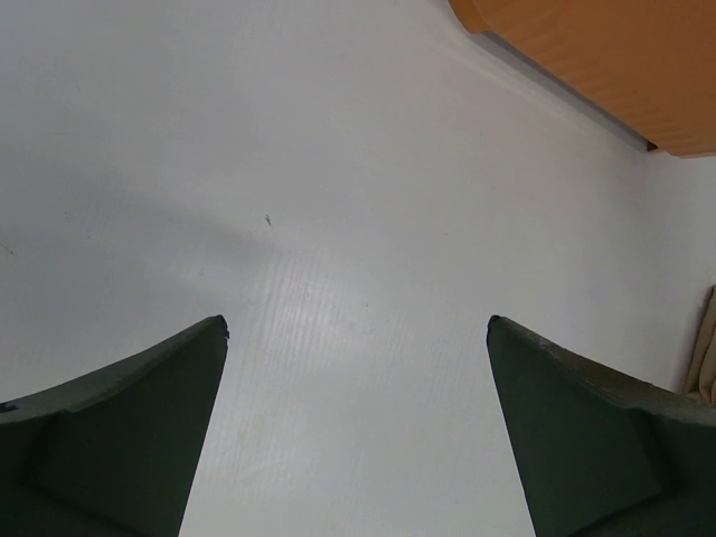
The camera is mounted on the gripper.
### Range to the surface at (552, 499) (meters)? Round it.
roughly 0.10 meters

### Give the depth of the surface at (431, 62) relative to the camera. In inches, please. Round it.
roughly 12 inches

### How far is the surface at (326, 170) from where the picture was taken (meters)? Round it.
roughly 0.28 meters

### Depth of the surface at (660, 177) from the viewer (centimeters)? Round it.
roughly 45 centimeters

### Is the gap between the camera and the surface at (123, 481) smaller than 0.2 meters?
yes

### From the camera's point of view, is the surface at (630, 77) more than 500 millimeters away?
no

